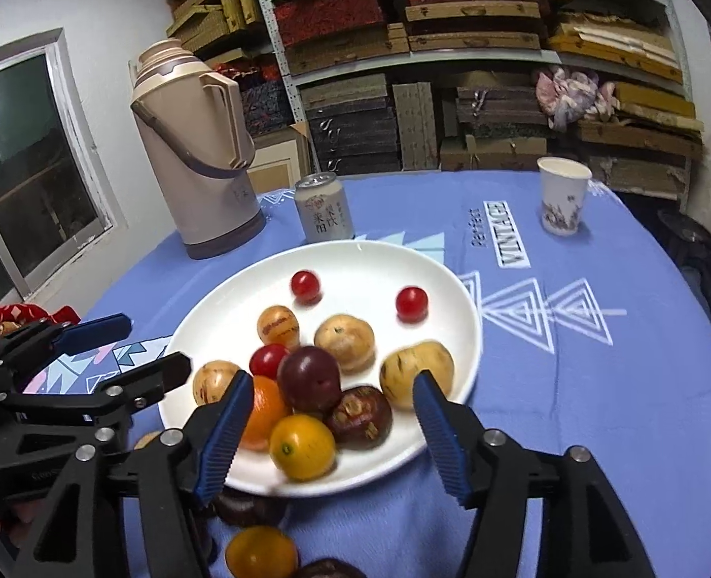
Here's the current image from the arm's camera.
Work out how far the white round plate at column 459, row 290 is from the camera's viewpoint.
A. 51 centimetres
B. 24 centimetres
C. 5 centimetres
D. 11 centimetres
B.

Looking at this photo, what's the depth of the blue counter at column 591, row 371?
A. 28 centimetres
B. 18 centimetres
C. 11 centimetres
B.

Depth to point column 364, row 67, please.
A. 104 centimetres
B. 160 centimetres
A.

